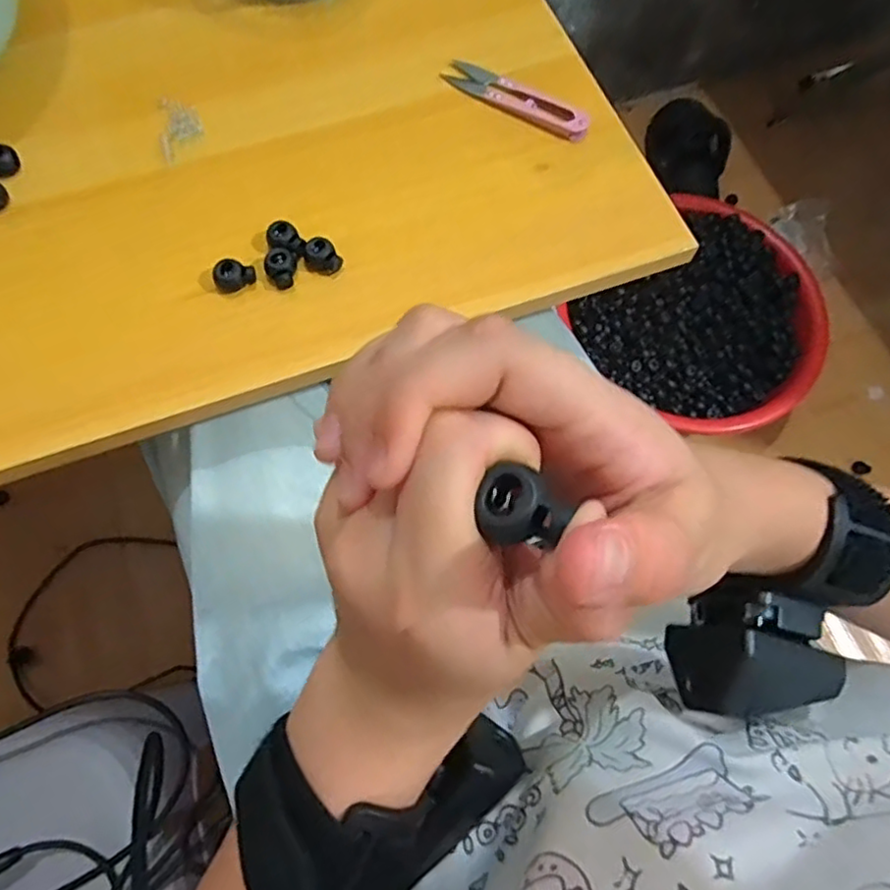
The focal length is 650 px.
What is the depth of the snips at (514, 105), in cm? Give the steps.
Endpoints: (451, 69), (587, 131)
Real span ≈ 9.6 cm
Span in pixels = √((587 - 451)² + (131 - 69)²) = 149 px
Distance from the camera = focal length × real span / span in pixels = 650 × 9.6 / 149 = 41.9 cm
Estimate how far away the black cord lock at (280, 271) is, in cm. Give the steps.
Endpoints: (280, 247), (280, 290)
Real span ≈ 2.4 cm
Span in pixels = 290 - 247 = 43 px
Distance from the camera = focal length × real span / span in pixels = 650 × 2.4 / 43 = 36.3 cm
